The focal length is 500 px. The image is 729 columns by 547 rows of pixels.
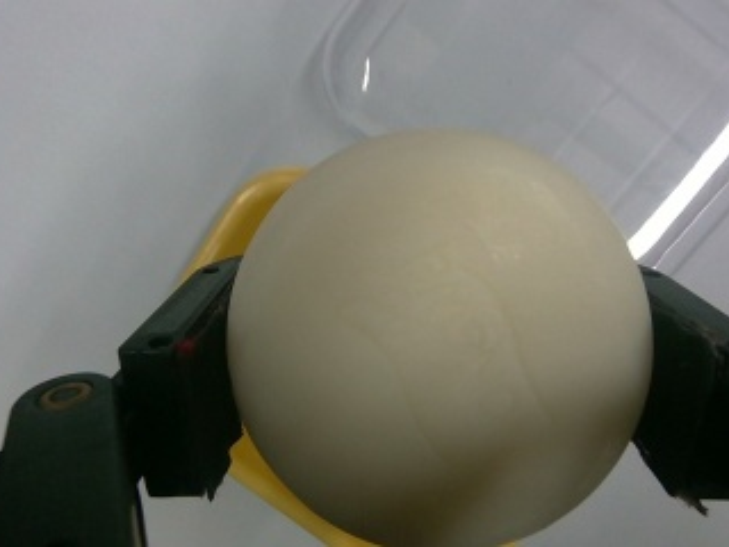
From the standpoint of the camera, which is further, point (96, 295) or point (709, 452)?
point (96, 295)

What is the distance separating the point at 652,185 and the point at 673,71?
38 millimetres

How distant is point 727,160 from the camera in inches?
6.38

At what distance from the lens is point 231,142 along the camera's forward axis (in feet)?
0.594

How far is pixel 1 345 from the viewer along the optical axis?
0.203 metres

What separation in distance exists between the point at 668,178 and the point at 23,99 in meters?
0.235

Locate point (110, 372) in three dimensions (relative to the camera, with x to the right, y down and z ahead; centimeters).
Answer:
(-10.1, 3.9, 19.8)

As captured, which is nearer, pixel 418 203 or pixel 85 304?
pixel 418 203

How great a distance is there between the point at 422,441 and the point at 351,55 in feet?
0.471

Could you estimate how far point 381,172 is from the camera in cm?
7.3

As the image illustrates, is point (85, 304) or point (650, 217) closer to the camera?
point (650, 217)

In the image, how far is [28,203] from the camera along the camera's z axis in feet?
0.635

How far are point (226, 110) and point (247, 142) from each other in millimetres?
13

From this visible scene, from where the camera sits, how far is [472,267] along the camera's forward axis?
0.221 ft

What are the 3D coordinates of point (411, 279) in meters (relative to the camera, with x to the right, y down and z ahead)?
(0.006, 0.001, 0.068)

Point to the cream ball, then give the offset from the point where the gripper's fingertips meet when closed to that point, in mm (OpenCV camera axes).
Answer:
(440, 336), offset (-2, 1, -45)

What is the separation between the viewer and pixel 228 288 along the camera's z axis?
0.089 meters

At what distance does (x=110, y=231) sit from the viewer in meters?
0.191
